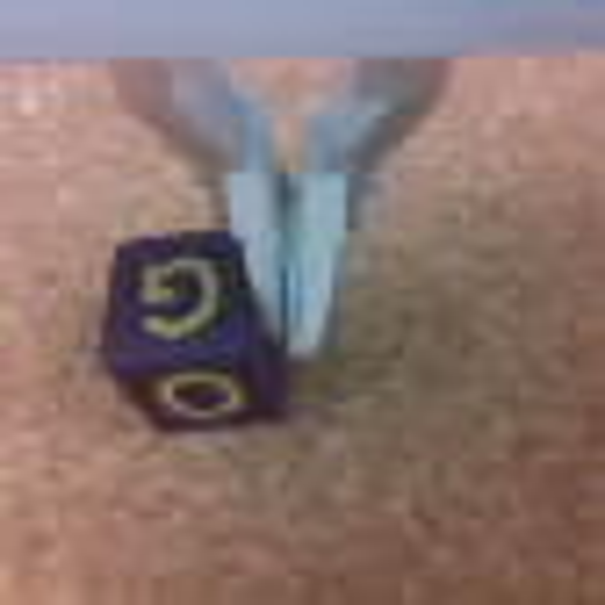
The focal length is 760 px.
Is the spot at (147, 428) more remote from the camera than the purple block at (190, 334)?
yes
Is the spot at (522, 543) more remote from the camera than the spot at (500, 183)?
no
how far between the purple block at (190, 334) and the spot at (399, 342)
6.7 centimeters
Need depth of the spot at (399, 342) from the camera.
20.1 centimeters
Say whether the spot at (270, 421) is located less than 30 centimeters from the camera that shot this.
yes
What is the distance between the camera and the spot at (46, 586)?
17.2 centimeters
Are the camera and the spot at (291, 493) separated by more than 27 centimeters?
no
